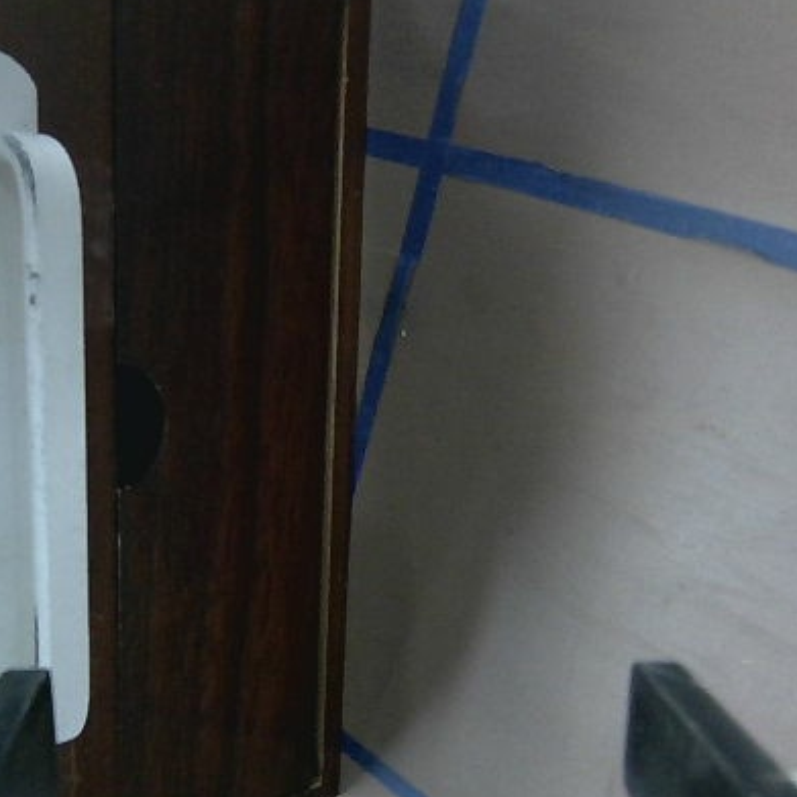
Input: Based on the wrist camera, what up or down move of the end effector aligns it with the handle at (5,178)?
Output: Up by 8.7 cm.
Input: How much farther forward along the approach axis is the handle than the fingertips?
Output: Around 9.7 cm.
Input: What lateral correction lines the TCP up with the handle?
Output: Left by 7.9 cm.
